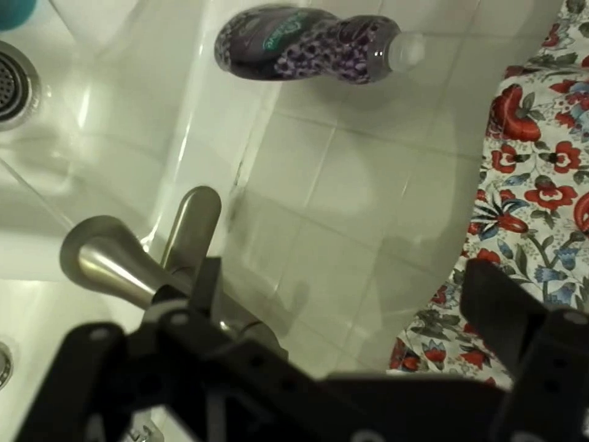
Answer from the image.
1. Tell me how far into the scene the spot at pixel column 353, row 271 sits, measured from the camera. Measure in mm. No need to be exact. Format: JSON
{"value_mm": 484}
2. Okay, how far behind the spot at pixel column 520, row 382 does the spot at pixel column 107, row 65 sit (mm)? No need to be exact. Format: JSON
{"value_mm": 485}
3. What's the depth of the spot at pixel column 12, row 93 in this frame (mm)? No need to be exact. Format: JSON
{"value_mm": 542}
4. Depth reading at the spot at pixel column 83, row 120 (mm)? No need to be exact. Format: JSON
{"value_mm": 601}
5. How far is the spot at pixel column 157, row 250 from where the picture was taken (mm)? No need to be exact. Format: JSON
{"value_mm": 545}
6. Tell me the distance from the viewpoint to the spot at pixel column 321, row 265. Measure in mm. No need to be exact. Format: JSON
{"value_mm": 511}
